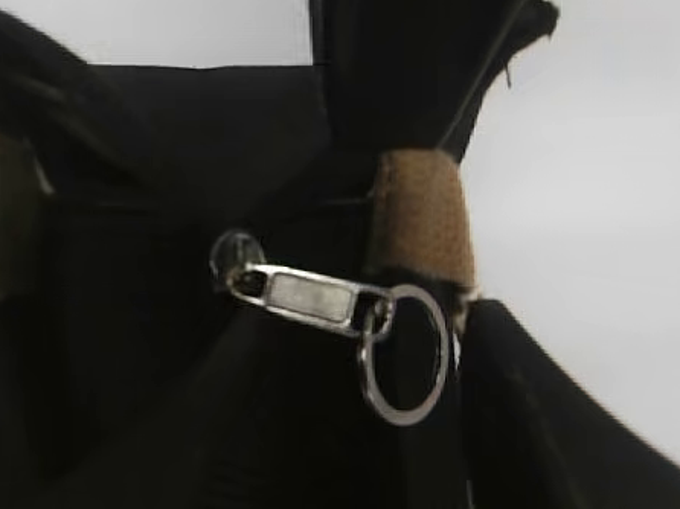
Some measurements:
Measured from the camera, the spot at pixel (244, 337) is 105 mm away.
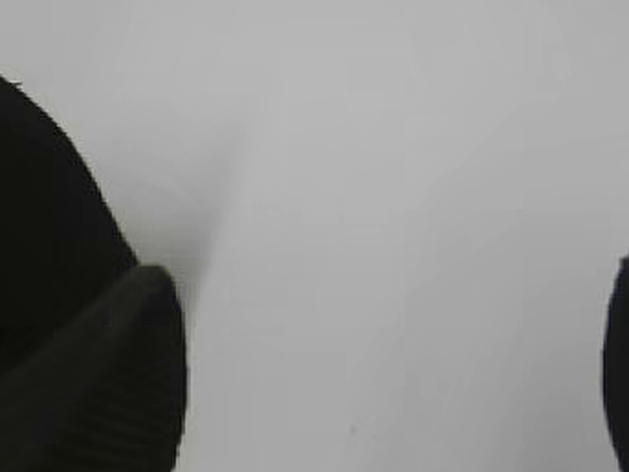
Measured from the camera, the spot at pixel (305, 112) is 468 mm away.
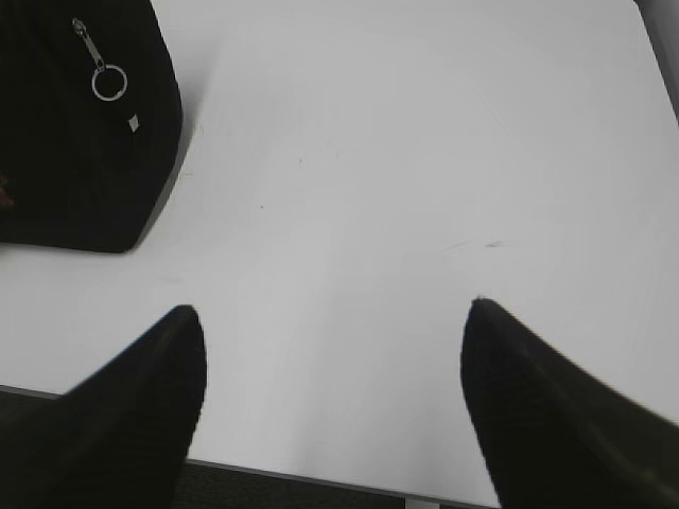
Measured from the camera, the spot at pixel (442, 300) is 361 mm away.
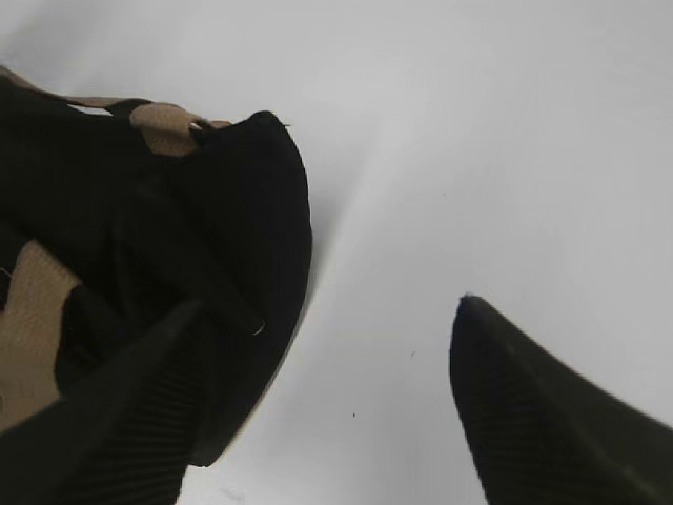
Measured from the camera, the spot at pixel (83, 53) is 429 mm away.
